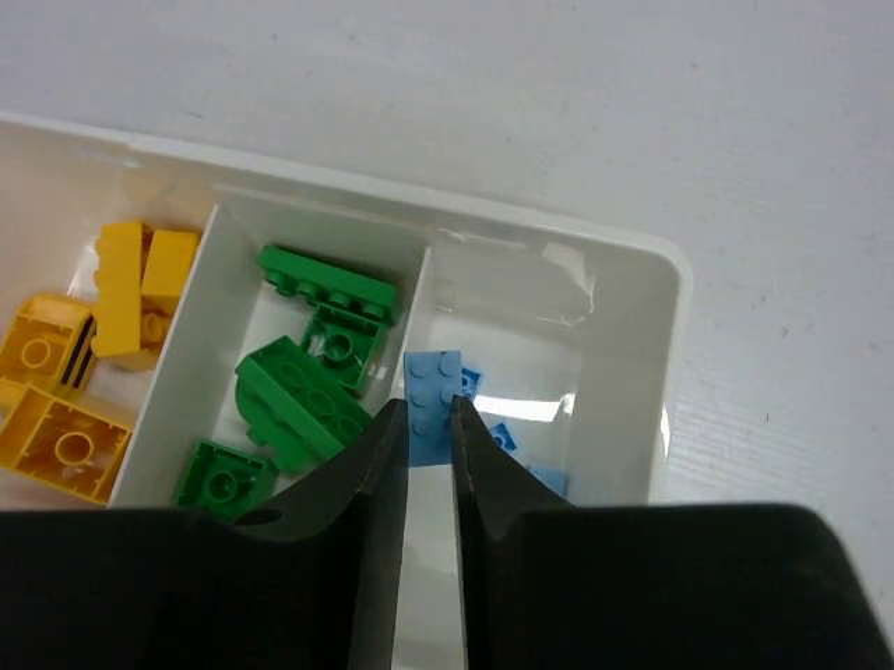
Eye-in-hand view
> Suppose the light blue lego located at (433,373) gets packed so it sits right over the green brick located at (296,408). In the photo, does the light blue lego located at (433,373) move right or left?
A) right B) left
B)
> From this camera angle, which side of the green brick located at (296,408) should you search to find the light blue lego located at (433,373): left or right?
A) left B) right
B)
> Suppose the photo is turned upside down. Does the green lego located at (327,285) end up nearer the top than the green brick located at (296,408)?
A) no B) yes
A)
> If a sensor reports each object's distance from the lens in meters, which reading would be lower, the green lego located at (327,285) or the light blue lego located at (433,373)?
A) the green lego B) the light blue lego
B)
